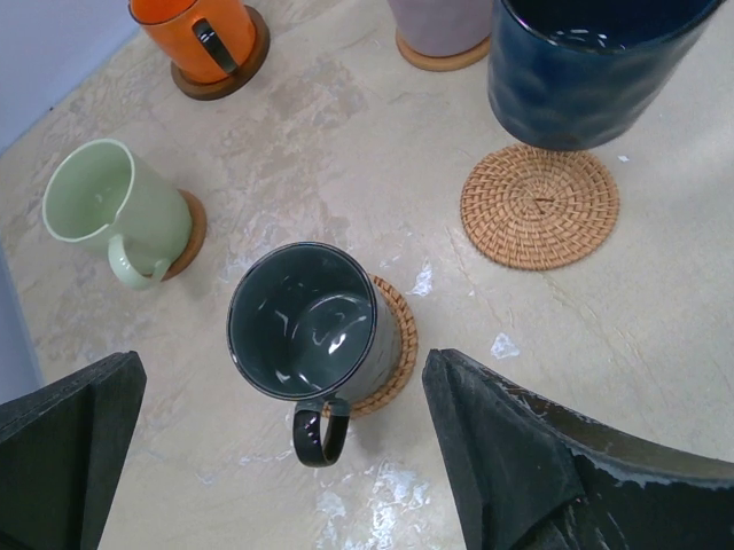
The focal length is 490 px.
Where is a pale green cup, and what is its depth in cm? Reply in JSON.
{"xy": [104, 201], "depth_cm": 41.9}
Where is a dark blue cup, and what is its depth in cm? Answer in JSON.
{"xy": [587, 69], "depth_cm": 20.1}
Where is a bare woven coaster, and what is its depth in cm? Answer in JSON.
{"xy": [539, 206], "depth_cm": 33.3}
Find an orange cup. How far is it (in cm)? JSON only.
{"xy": [201, 28], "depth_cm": 40.1}
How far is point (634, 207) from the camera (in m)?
0.315
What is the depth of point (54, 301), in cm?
47.9
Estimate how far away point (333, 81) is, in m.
0.437
